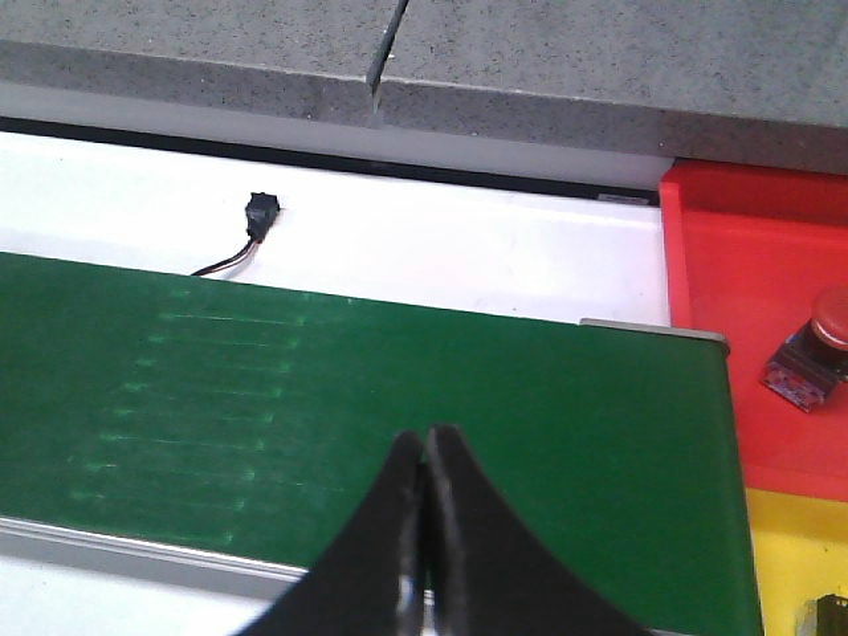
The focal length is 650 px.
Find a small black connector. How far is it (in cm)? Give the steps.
Position in the image: (263, 208)
Edge pixels: (249, 235), (269, 195)
Apparent size = sqrt((269 - 249)**2 + (235 - 195)**2) = 45 px
Real size ~ 3.6 cm
Depth = focal length * real size / apparent size = 650 * 3.6 / 45 = 52.0 cm
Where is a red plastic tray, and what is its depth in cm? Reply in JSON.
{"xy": [755, 235], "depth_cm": 49.4}
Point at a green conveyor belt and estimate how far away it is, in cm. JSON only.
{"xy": [183, 410], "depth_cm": 32.7}
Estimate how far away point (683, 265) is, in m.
0.434
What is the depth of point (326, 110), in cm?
48.0
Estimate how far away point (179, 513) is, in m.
0.295
